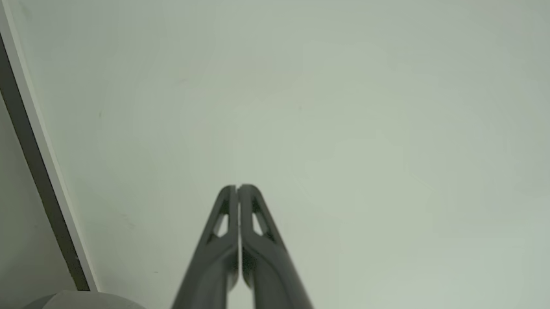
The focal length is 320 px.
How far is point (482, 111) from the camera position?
68.1cm

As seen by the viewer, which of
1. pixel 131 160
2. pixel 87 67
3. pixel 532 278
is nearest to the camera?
pixel 87 67

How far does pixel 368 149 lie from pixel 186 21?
450mm

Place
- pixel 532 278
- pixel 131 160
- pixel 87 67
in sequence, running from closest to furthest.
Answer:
pixel 87 67 < pixel 131 160 < pixel 532 278

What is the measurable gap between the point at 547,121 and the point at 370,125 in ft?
1.169

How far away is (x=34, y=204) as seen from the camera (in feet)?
2.238

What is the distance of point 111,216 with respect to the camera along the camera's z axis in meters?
0.753

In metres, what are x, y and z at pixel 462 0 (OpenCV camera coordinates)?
(0.317, -0.261, 0.583)

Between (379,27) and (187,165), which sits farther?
(187,165)

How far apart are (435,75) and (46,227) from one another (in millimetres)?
952

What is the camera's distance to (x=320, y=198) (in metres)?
0.763

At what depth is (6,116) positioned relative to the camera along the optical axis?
59.6 centimetres

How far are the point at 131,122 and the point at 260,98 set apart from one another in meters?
0.277

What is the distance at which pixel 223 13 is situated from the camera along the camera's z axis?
1.843 ft

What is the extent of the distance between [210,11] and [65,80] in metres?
0.321

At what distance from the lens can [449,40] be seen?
613mm

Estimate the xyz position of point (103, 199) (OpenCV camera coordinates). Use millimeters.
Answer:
(-422, 112, 728)

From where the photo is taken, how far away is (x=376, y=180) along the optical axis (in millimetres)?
748

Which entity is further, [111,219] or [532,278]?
[532,278]

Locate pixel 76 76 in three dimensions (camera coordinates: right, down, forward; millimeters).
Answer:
(-394, -157, 586)

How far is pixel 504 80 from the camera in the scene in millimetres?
654

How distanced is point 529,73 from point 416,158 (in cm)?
24.9

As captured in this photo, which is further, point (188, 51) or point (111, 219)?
point (111, 219)
